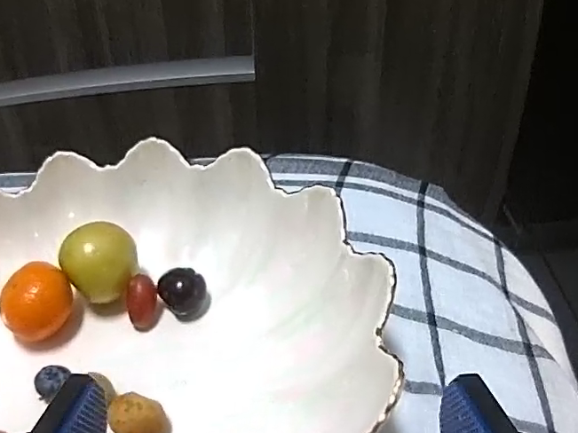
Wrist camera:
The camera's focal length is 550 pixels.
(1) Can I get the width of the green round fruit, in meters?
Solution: About 0.044m, judging by the image.
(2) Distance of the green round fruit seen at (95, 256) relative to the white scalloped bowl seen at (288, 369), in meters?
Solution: Best guess: 0.121m.
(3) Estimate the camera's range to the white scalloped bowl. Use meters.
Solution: The depth is 0.270m.
